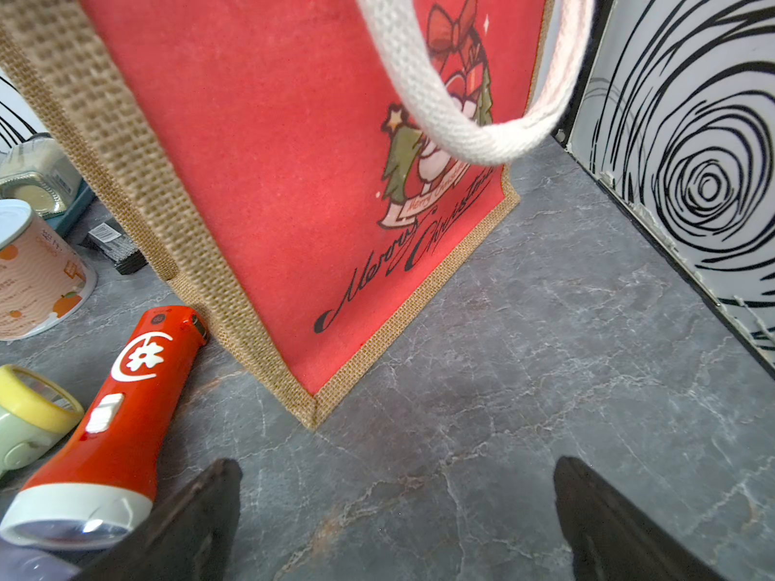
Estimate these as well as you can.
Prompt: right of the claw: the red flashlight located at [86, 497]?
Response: no

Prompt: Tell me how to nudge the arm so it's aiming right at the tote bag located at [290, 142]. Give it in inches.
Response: 1.4 in to the left / 3.2 in up

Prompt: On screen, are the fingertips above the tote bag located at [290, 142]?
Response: no

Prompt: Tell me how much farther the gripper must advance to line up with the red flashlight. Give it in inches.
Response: about 0.7 in

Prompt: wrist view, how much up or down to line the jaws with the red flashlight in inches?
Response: 1.5 in down

